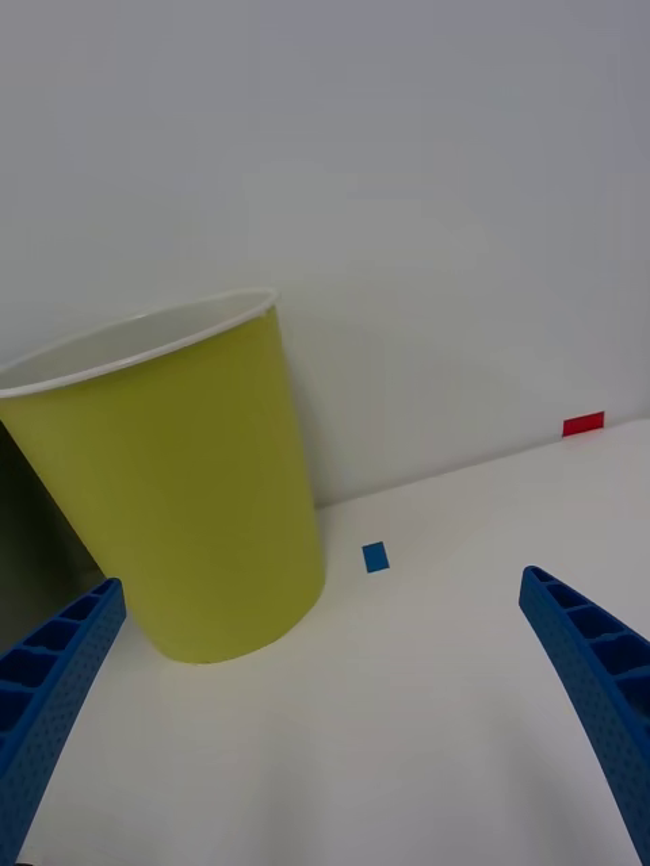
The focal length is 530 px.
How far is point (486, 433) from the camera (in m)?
0.541
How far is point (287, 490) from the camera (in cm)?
37.4
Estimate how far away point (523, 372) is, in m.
0.519
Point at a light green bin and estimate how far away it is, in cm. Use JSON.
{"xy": [191, 501], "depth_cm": 32.6}
